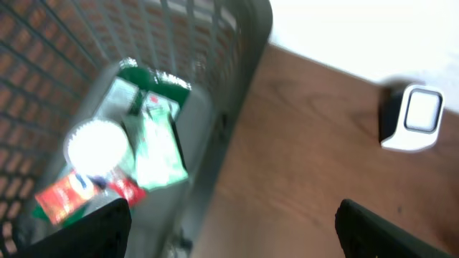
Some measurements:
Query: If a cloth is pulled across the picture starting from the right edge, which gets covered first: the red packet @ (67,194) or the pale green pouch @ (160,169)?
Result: the pale green pouch
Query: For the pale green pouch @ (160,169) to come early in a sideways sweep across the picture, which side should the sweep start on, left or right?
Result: left
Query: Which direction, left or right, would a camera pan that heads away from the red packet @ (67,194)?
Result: right
